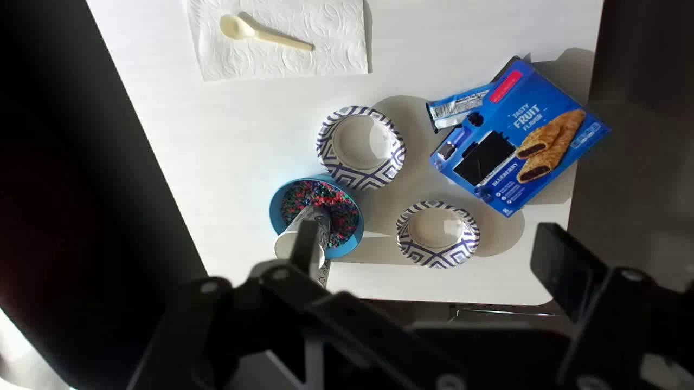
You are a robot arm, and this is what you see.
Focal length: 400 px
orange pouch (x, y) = not in the image
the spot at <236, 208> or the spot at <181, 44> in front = spot at <181, 44>
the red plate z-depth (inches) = no red plate visible
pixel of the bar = <458, 107>
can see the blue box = Y
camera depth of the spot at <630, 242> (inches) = 58.1
